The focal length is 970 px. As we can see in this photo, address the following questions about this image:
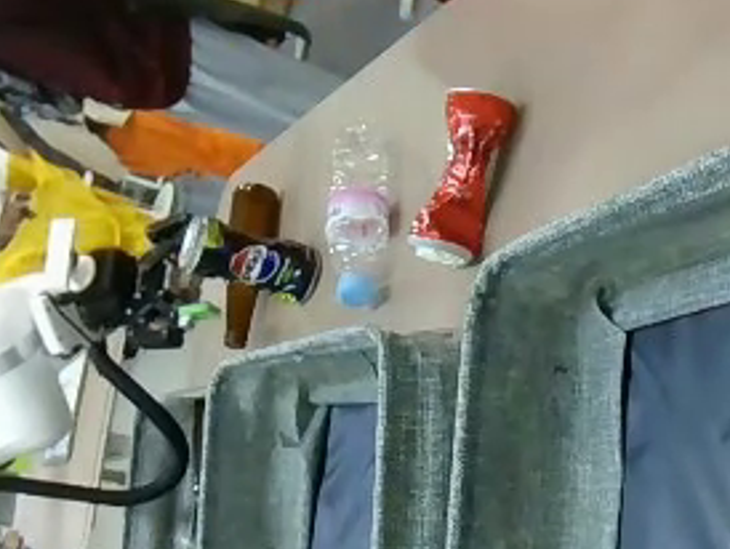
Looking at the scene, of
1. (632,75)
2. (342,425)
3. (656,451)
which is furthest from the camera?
(342,425)

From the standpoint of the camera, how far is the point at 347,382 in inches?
30.67

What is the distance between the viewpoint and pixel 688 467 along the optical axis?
0.458 meters

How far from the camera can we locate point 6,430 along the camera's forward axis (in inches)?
40.08

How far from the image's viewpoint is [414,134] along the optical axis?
33.81 inches

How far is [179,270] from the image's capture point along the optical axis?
100.6 centimetres

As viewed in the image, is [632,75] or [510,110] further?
[510,110]

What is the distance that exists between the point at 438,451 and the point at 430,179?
293 millimetres

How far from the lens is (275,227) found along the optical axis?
1.115 metres

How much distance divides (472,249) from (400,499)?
211 millimetres

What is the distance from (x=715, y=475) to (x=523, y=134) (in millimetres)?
327

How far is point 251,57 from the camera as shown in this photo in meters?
3.382

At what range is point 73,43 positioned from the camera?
2.717 m

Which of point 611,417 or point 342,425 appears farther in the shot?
point 342,425

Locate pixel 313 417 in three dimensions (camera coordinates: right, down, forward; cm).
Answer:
(-4.7, 12.6, 84.9)

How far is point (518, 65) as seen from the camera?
72.7 centimetres

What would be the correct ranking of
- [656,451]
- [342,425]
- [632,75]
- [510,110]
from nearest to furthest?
[656,451] < [632,75] < [510,110] < [342,425]

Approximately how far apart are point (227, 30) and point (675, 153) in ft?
9.722

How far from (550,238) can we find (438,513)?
0.630 feet

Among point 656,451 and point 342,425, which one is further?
point 342,425

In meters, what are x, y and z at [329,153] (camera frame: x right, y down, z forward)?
(-0.039, -0.130, 1.032)

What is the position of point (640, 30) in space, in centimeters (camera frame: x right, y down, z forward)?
(17.7, -16.0, 59.7)

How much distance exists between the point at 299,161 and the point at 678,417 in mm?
705
